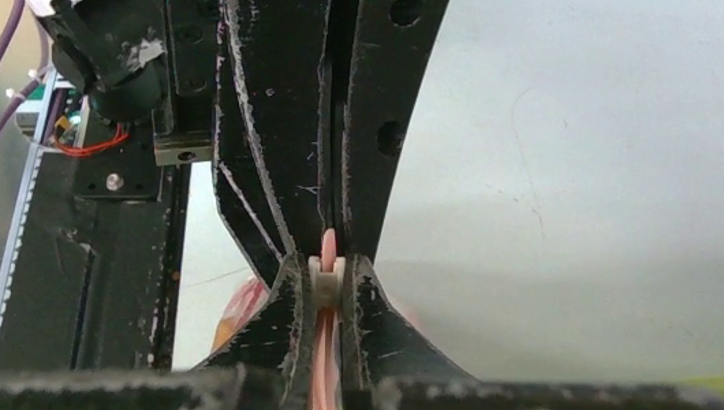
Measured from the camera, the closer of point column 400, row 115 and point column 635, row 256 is point column 400, row 115.
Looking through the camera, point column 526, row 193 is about 54.0 centimetres away.
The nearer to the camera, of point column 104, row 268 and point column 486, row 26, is point column 104, row 268.
